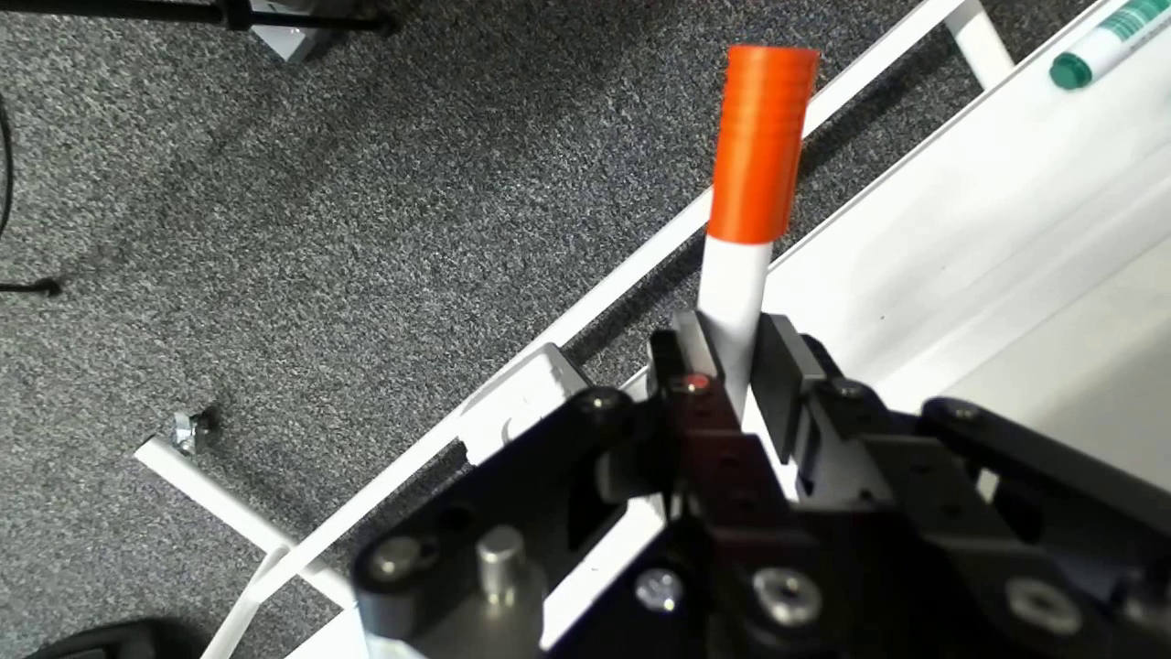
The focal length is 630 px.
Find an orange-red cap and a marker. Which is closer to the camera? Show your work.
Orange-red cap: at (770, 71), depth ~ 14.2 cm
Marker: at (1071, 74), depth ~ 26.6 cm
Depths: 14.2 < 26.6
Closer: orange-red cap
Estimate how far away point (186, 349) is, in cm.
103.4
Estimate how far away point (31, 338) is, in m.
1.02
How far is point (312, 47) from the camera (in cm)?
86.2
